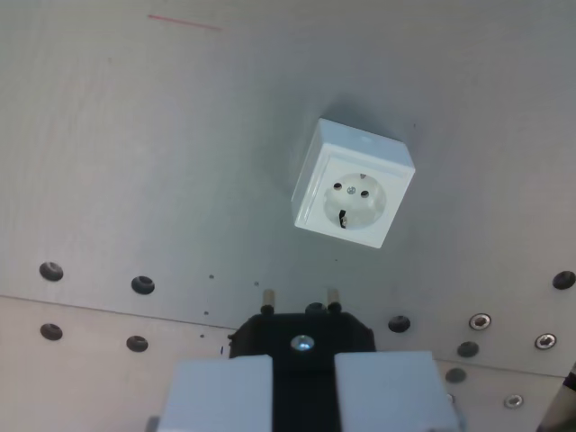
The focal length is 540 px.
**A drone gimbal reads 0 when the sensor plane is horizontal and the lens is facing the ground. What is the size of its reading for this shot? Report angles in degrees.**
27 degrees.

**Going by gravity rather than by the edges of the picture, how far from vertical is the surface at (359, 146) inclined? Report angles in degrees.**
2 degrees.

